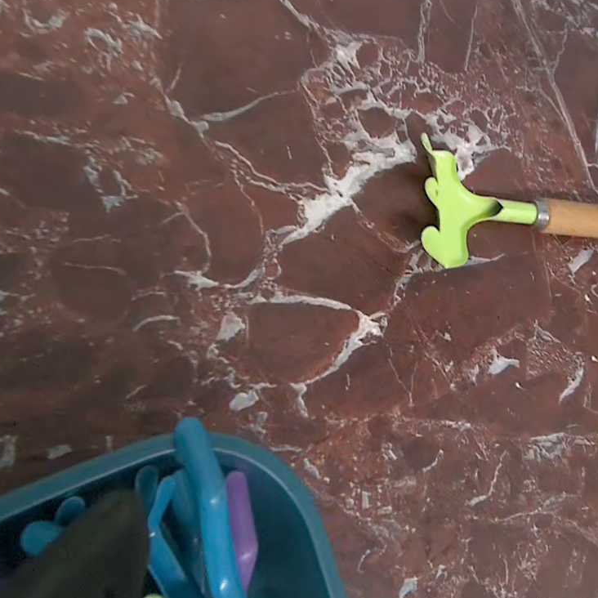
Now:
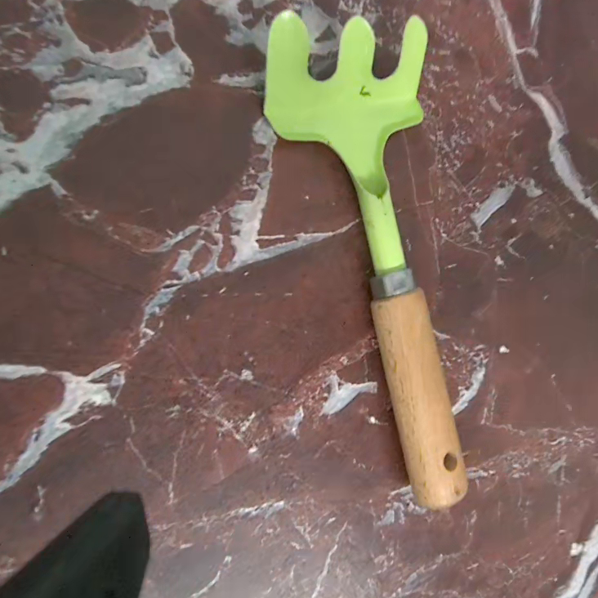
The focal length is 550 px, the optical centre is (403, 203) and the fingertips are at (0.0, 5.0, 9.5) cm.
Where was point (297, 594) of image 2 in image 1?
[479, 489]
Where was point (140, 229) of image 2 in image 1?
[393, 238]
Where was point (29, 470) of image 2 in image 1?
[343, 364]
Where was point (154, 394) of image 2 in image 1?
[401, 335]
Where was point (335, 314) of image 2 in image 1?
[493, 311]
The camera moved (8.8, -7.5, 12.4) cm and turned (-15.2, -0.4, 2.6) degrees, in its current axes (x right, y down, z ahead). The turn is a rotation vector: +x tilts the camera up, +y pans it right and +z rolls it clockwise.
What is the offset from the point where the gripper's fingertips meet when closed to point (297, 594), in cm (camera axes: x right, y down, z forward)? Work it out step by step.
Same point in image 1: (479, 489)
Lens distortion: small
Corrected for the turn = (479, 489) rotated by (15.2, 0.4, -2.6) degrees = (484, 320)
Disparity in y = 320 - 594 = -274 px
Pixels from centre = 320 - 203 = 117 px
Depth = (focal length * move down - pixels from centre * move ahead) / disparity = (550 * (-7.5) - 117 * 12.4) / (-274) = (-4125 - 1450.8) / (-274) = -5575.8 / (-274) = 20.3 cm
Right of the camera ≈ -3.9 cm
Down from the camera ≈ 13.5 cm
Offset = (right, down, depth) - fingertips = (-3.9, 13.5, 20.3) - (0.0, 5.0, 9.5) = (-3.9, 8.5, 10.8) cm
Would closing now pinch that exact spot? no
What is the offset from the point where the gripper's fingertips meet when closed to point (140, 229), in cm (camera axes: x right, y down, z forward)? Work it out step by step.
Same point in image 1: (393, 238)
Lens distortion: small
Corrected for the turn = (393, 238) rotated by (15.2, 0.4, -2.6) degrees = (395, 91)
Disparity in x = 395 - 140 = 255 px
Pixels from centre = 395 - 403 = -8 px
Depth = (focal length * move right - pixels from centre * move ahead) / disparity = (550 * 8.8 - (-8) * 12.4) / 255 = (4840 - (-99.2)) / 255 = 4939.2 / 255 = 19.4 cm
Right of the camera = (x - centre x) * depth / focal length = (140 - 403) * 19.4 / 550 = -9.3 cm
Down from the camera = (y - centre y) * depth / focal length = (229 - 203) * 19.4 / 550 = 0.9 cm
Offset = (right, down, depth) - fingertips = (-9.3, 0.9, 19.4) - (0.0, 5.0, 9.5) = (-9.3, -4.1, 9.9) cm
Would closing now pinch that exact spot? no
